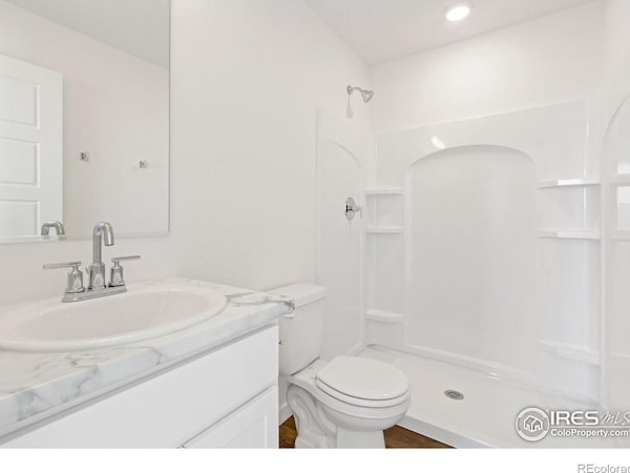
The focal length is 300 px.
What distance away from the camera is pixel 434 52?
2.26 metres

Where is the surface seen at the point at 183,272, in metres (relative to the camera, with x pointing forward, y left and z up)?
(1.16, 0.51, -0.14)

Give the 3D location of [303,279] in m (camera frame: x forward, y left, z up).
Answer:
(1.82, 0.07, -0.25)

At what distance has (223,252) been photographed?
132 centimetres

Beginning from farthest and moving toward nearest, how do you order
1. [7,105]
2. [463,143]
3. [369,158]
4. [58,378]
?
[369,158], [463,143], [7,105], [58,378]

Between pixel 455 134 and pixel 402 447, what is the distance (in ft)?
6.37

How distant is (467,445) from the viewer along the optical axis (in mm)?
1473

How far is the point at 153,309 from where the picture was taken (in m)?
0.92

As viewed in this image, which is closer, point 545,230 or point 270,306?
point 270,306

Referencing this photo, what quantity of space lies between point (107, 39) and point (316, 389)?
1.51 meters

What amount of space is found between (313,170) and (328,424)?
1.35m

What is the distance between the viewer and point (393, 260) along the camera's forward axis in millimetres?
2450

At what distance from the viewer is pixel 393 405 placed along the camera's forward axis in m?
1.18

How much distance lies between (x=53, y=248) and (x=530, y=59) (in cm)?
266

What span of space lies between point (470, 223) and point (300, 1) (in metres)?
1.79

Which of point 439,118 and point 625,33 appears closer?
point 625,33

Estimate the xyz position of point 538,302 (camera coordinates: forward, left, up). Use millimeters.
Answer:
(1942, -1400, -412)

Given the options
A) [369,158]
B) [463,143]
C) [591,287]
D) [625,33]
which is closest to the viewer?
[625,33]

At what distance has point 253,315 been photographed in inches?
29.1

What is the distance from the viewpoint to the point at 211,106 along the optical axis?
125 centimetres

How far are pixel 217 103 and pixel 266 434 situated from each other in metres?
1.22

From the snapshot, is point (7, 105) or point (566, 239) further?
point (566, 239)

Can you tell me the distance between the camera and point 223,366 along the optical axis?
0.68 metres
